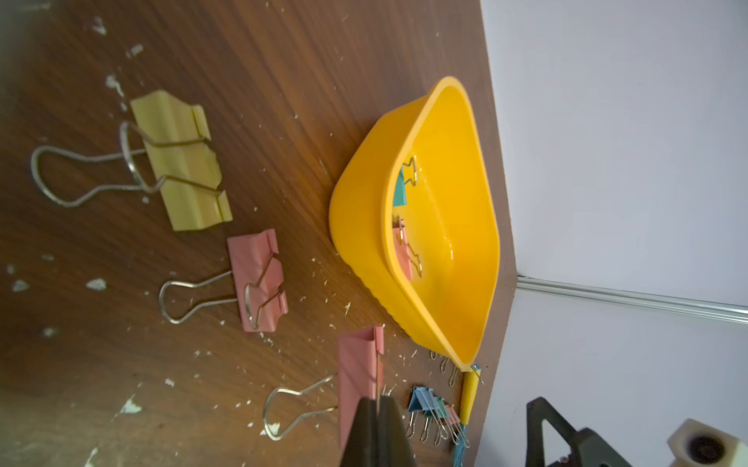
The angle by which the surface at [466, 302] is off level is 85 degrees.
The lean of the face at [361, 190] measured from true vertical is 10 degrees.
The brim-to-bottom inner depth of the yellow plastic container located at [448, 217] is 7 cm.
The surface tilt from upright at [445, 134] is 9 degrees.
